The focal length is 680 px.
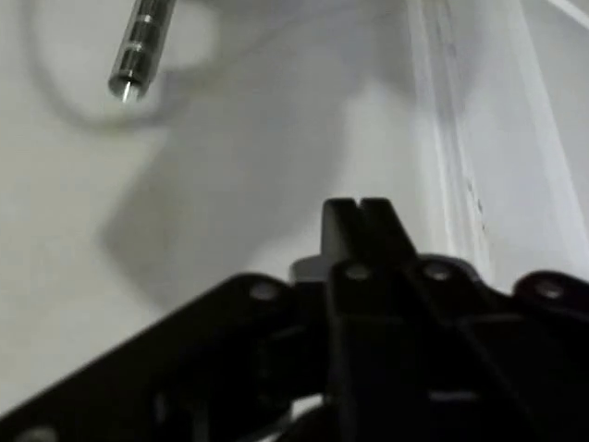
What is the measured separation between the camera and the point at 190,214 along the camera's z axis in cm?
44.1

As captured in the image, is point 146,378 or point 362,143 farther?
point 362,143

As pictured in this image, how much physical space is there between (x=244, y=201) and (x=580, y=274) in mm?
406

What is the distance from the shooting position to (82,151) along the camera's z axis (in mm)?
416

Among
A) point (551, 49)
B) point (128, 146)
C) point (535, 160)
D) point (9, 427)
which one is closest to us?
point (9, 427)

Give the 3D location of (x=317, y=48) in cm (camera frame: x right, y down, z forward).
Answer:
(2.2, -16.4, 64.0)

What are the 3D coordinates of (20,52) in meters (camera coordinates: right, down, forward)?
(-0.179, -0.110, 0.426)

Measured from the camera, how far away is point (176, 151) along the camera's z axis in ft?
1.52

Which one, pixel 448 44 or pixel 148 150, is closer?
pixel 148 150

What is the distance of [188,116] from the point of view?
488 millimetres

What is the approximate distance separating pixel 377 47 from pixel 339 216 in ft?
1.92

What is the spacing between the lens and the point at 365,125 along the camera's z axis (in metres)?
0.62

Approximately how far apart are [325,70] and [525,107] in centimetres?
33.6

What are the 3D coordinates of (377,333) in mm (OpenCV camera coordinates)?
(12, 17, 104)

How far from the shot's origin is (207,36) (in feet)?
1.81

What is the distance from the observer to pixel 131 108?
459 millimetres

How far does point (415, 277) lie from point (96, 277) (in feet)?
0.92

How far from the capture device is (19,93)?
1.343 ft

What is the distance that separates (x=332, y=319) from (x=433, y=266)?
3.1 cm

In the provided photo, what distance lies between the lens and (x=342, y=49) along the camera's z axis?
666 mm

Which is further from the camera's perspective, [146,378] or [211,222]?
[211,222]

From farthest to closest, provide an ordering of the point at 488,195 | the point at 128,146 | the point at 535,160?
the point at 535,160, the point at 488,195, the point at 128,146
